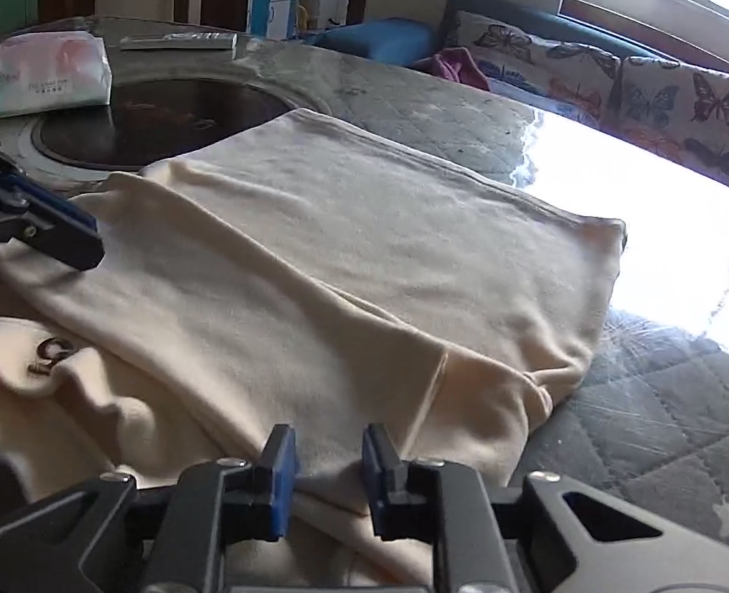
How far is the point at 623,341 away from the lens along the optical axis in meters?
0.264

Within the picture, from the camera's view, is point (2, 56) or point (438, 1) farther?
point (438, 1)

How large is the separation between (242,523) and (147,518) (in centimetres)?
1.7

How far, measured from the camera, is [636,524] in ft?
0.227

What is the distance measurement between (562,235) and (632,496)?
19.2cm

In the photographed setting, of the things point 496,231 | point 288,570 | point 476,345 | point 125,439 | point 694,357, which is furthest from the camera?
point 496,231

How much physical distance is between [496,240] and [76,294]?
232 mm

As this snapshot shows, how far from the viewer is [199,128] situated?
0.412m

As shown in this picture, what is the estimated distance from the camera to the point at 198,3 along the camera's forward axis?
90.63 inches

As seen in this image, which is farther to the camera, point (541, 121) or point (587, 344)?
point (541, 121)

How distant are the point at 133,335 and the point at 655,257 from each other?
348 mm

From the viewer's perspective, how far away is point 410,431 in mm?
172

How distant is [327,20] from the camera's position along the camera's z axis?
4137 millimetres

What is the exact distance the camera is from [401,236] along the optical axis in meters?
0.298

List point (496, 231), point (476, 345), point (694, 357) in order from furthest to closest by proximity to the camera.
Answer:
point (496, 231) → point (694, 357) → point (476, 345)

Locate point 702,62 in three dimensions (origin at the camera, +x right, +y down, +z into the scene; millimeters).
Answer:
(1491, -1017, 1811)

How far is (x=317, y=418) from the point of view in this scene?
6.95 inches

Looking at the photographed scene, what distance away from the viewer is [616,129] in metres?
1.632

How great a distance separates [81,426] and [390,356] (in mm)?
114

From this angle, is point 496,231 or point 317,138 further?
point 317,138

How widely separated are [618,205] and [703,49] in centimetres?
237.8

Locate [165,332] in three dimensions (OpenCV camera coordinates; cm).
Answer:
(-7.6, 1.4, 19.5)

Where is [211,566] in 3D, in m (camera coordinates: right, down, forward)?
(-0.019, 0.035, 0.060)
